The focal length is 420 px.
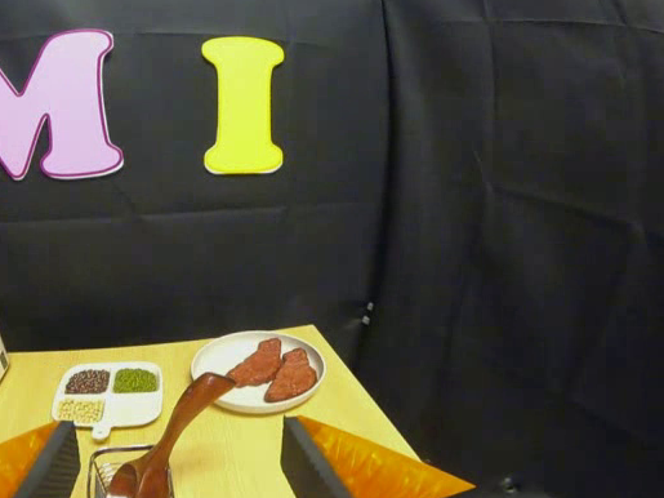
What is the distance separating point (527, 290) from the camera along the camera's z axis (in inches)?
30.33

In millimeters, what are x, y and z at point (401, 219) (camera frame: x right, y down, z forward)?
(170, -75, 983)

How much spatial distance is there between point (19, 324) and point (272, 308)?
1.761 feet

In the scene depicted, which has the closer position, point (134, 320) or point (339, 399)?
point (339, 399)

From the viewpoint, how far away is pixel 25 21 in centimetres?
48.2

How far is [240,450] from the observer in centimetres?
44.3

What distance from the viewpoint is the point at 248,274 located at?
84.4 cm

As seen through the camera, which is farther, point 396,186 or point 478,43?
point 396,186

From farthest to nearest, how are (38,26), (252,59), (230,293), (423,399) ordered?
(423,399)
(230,293)
(252,59)
(38,26)

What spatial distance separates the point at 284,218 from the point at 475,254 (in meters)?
0.420

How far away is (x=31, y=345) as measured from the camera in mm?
642

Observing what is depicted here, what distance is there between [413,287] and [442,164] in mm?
319

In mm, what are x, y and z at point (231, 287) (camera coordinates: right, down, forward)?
(-204, 89, 833)

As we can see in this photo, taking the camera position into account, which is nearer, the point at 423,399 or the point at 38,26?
the point at 38,26

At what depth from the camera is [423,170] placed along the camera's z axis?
926 millimetres

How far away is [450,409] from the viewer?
89.7cm

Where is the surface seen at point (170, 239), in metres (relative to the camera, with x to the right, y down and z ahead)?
(-0.301, -0.021, 0.738)

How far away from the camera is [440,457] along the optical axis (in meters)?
0.904

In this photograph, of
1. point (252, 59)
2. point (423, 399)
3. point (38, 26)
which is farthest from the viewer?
point (423, 399)

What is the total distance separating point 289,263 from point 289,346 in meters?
0.274

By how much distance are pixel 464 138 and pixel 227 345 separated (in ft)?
2.184

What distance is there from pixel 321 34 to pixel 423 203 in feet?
1.549

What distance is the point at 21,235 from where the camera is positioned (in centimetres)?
58.6
